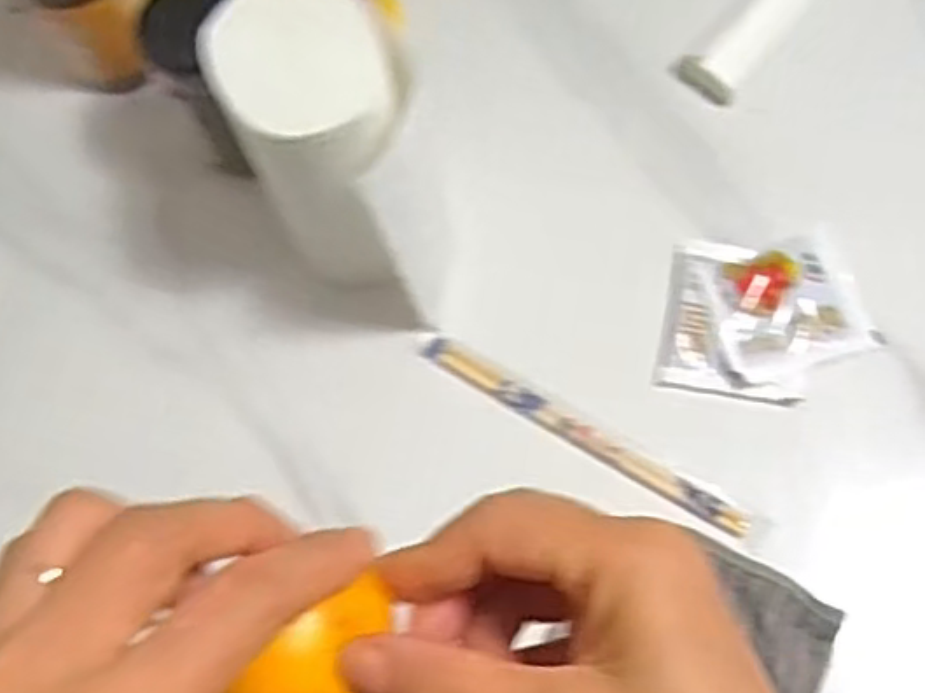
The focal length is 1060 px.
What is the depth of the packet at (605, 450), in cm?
57.5
